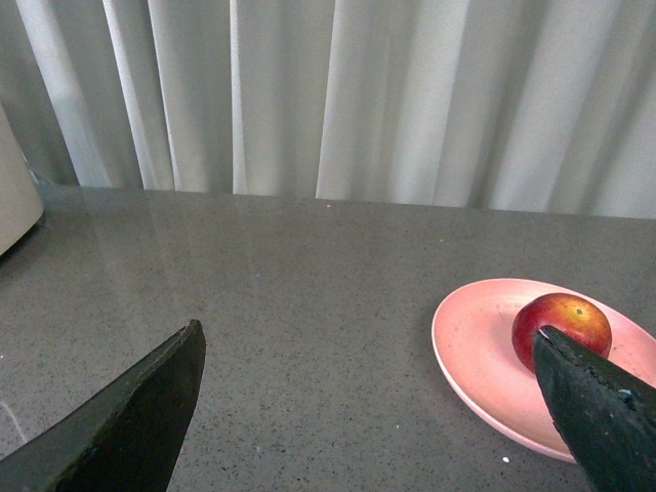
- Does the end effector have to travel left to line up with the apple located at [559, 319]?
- Nope.
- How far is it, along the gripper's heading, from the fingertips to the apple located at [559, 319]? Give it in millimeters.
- 207mm along the approach axis.
